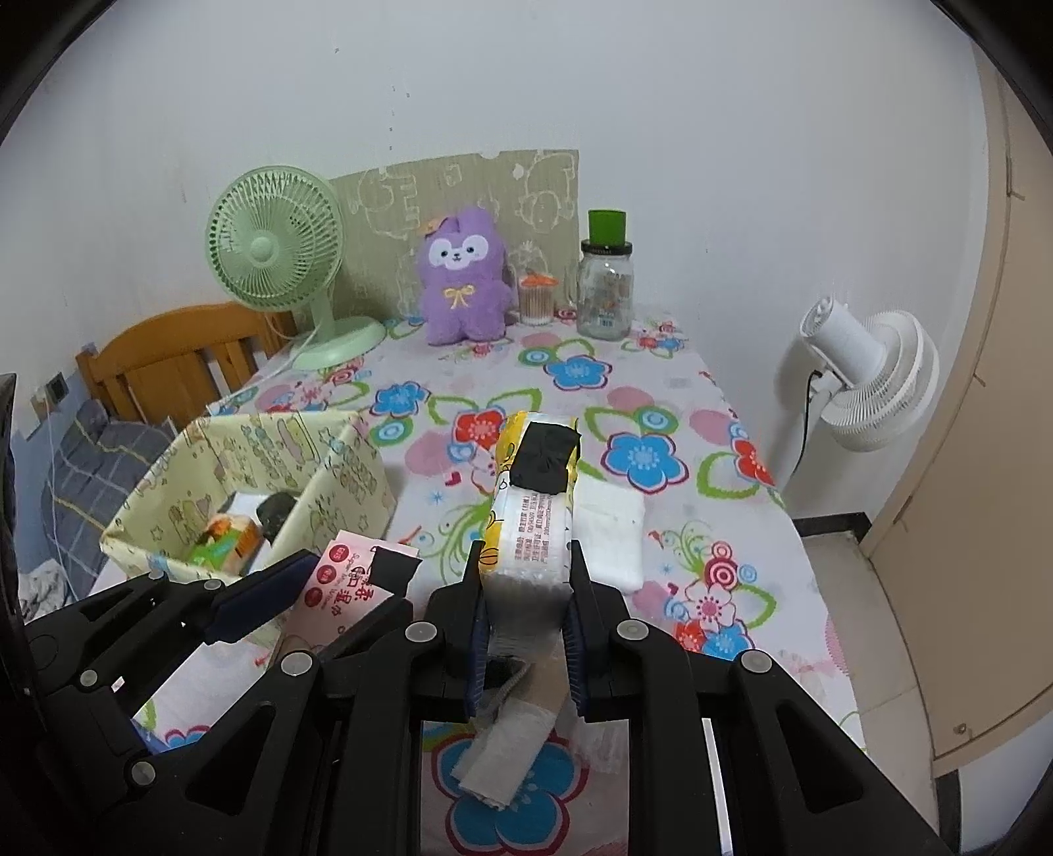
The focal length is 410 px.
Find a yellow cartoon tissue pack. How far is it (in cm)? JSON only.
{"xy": [524, 560], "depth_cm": 9.4}
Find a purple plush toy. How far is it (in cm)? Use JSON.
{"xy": [466, 298], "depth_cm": 55.0}
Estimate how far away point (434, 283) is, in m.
0.56
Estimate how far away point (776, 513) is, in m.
0.30
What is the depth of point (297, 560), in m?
0.14
